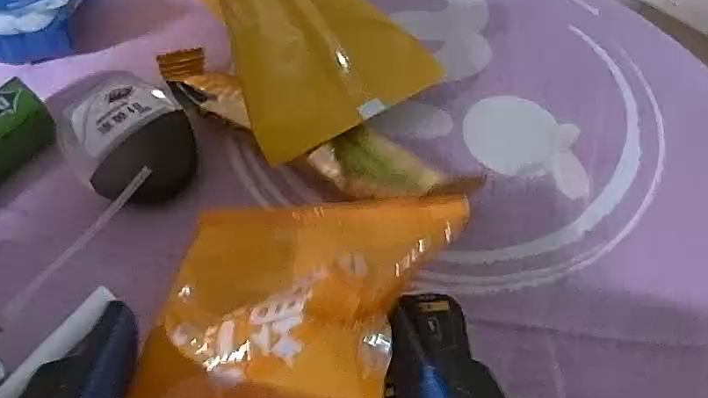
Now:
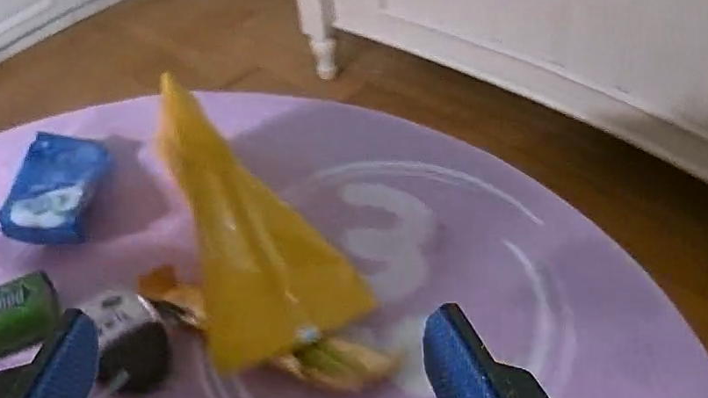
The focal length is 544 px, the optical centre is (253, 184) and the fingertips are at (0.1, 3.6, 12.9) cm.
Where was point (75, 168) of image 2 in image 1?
out of view
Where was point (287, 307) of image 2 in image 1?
[343, 81]
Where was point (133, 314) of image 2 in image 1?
[149, 103]
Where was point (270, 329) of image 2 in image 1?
[324, 107]
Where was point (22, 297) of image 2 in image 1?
[6, 102]
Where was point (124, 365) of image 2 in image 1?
[144, 164]
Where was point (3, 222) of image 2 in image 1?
out of view
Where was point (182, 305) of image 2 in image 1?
[209, 92]
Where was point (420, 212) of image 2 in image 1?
out of view
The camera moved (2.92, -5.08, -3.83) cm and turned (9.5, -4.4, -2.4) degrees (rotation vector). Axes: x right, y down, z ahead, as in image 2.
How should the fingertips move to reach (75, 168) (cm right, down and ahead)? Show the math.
Same point in image 1: out of view, so can't triangulate
Depth ≈ 29.2 cm
Right of the camera ≈ -9.9 cm
Down from the camera ≈ -0.9 cm
From the fingertips = (right, down, depth) - fingertips = (-9.9, -0.9, 29.2) - (0.1, 3.6, 12.9) = (-10.0, -4.5, 16.3) cm
Between the fingers? no
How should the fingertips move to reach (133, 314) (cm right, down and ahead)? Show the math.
Same point in image 1: (149, 103)
Lens distortion: small
With the camera's turn undone = (149, 103) rotated by (-9.5, 4.4, 2.4) degrees = (194, 191)
Shift in y = 191 - 314 = -123 px
Pixels from centre = 191 - 184 = 7 px
Depth = (focal length · move down - pixels from centre · move ahead) / shift = (544 · (-5.08) - 7 · (-3.83)) / (-123) = (-2763.52 - (-26.81)) / (-123) = -2736.71 / (-123) = 22.2 cm
Right of the camera ≈ -5.1 cm
Down from the camera ≈ 5.5 cm
From the fingertips = (right, down, depth) - fingertips = (-5.1, 5.5, 22.2) - (0.1, 3.6, 12.9) = (-5.2, 1.9, 9.3) cm
Between the fingers? no
